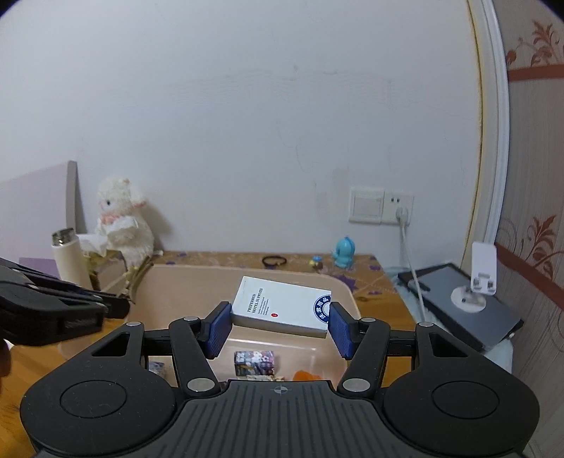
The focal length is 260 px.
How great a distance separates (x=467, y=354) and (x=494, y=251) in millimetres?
572

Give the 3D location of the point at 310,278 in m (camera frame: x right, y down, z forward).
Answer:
(0.035, 0.039, 0.327)

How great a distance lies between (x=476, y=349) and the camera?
15.60 inches

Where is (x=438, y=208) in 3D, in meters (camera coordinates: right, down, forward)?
(0.433, -0.108, 0.631)

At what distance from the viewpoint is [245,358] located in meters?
0.308

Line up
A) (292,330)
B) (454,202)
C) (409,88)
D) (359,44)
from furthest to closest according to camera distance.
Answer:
(454,202), (409,88), (359,44), (292,330)

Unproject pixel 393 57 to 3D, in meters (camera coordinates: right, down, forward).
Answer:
(0.273, -0.466, 0.480)

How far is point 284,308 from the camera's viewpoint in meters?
0.138

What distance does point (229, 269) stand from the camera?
338 mm

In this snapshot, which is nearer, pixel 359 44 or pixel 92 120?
pixel 359 44

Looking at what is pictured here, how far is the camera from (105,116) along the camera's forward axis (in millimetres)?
534

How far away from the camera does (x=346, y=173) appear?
605mm

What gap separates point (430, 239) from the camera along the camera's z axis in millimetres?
666

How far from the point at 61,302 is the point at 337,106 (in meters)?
0.618

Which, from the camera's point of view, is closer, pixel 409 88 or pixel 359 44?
pixel 359 44

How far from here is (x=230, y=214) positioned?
64.8 cm

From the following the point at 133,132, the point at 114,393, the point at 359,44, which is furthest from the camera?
the point at 133,132

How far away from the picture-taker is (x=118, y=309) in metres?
0.187

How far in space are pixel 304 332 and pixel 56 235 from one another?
1.669 feet

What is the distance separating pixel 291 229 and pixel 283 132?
242 mm

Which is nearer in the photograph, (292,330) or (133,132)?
(292,330)

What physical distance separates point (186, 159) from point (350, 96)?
0.424 meters

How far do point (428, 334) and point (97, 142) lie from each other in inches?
32.22
